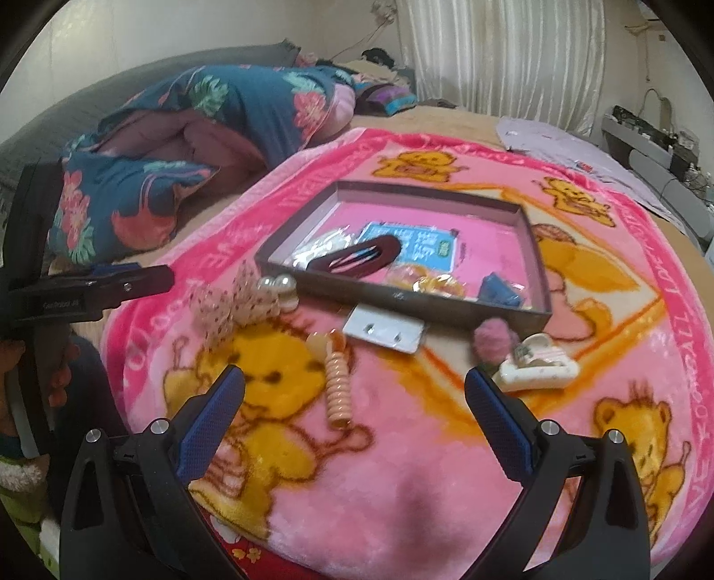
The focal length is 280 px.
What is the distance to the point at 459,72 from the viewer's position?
1777mm

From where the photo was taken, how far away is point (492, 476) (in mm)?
138

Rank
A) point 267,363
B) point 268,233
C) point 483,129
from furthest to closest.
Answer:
point 483,129, point 268,233, point 267,363

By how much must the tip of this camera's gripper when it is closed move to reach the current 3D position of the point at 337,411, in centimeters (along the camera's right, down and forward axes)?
(-1.3, 4.3, 4.4)

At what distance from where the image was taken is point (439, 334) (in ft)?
0.771

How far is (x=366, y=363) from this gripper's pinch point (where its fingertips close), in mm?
90

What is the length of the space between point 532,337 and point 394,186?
30.3cm

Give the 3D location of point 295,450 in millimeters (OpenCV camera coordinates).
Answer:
(-42, 112, 169)

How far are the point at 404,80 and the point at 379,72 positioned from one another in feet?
0.832

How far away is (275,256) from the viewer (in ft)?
1.031

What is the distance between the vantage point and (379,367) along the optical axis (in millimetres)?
213

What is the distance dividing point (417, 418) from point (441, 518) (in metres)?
0.078

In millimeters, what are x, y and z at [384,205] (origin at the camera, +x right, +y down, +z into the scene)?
(48, -138, 415)

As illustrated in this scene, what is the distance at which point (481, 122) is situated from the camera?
101.1 cm

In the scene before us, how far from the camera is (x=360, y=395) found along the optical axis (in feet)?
0.639

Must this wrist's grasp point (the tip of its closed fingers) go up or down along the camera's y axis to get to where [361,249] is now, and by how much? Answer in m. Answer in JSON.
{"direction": "up", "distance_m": 0.083}

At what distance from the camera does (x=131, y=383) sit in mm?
216

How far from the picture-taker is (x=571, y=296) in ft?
0.816

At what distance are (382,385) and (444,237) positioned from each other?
0.215m

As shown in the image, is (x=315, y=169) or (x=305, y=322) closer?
(x=305, y=322)

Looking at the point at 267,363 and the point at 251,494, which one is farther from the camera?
the point at 267,363

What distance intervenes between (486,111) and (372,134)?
84.27 inches

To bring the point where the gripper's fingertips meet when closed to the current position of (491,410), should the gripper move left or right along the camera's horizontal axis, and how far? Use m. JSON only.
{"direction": "right", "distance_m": 0.048}

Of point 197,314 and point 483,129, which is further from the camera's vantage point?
point 483,129

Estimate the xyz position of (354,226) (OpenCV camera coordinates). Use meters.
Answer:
(0.001, -0.093, 0.374)

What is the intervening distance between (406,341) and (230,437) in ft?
0.543

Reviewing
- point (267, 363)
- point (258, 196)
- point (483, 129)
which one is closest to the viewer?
point (267, 363)
